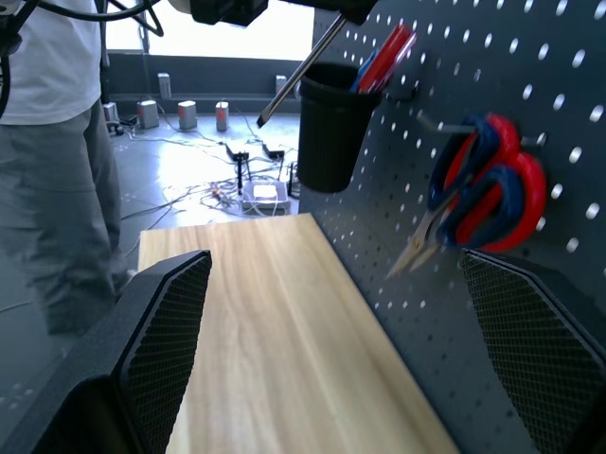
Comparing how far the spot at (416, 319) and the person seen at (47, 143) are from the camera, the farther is the person seen at (47, 143).
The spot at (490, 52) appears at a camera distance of 25.1 cm.
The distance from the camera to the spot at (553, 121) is 21.4 cm.
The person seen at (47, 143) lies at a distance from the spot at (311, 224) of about 59.7 cm.
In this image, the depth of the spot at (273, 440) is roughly 33.6 cm.
